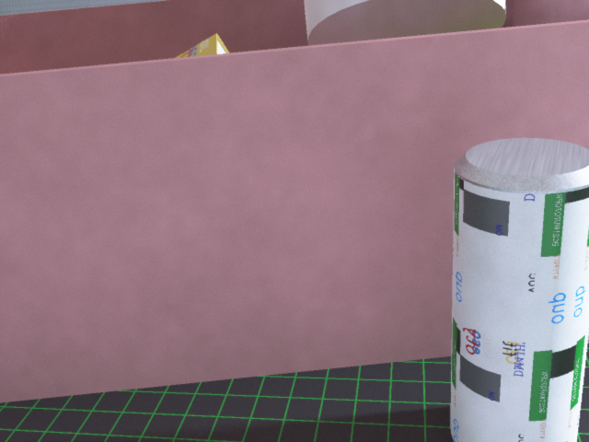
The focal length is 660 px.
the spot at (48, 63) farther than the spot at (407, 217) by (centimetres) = 34.2
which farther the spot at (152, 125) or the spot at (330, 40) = spot at (330, 40)
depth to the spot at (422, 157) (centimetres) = 31.1
